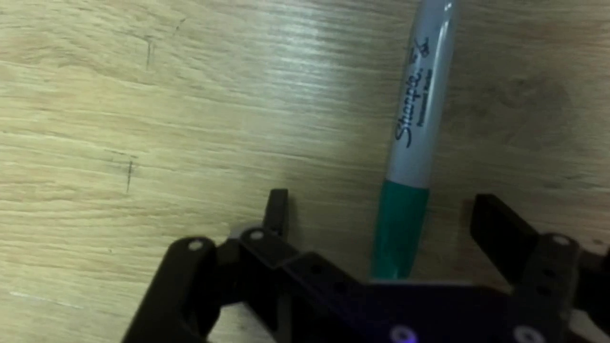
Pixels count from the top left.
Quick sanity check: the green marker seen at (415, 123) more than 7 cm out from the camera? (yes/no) yes
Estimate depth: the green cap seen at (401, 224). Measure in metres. 0.15 m
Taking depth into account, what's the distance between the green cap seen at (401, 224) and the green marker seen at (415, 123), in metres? 0.04 m
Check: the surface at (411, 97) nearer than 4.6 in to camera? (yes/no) no
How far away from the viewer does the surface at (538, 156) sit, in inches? 6 in
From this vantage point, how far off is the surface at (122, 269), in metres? 0.19 m
